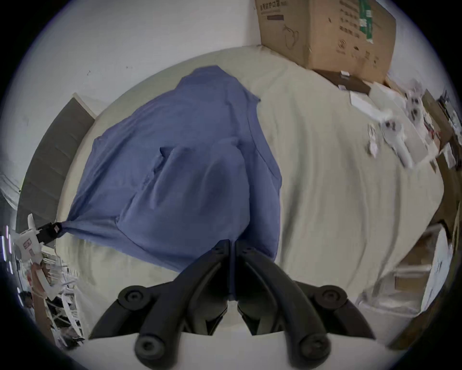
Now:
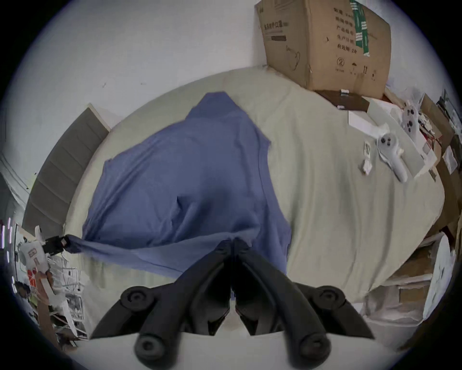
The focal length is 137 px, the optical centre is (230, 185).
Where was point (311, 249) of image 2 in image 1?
[318, 237]
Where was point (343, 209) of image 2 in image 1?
[351, 191]
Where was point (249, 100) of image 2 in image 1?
[243, 75]
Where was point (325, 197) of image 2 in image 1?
[332, 177]
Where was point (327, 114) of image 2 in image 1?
[328, 92]
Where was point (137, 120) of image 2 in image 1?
[123, 103]
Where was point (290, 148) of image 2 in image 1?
[289, 122]
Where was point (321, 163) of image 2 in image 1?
[324, 140]
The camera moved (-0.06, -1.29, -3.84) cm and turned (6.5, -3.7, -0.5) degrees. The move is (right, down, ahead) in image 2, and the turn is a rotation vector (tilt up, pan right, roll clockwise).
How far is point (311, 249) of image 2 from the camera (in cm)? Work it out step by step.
Same point in image 1: (318, 237)
Lens distortion: too large to triangulate
Depth ≈ 16.2 cm
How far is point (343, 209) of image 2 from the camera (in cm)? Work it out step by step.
Same point in image 1: (351, 191)
Lens distortion: too large to triangulate
Depth ≈ 17.5 cm
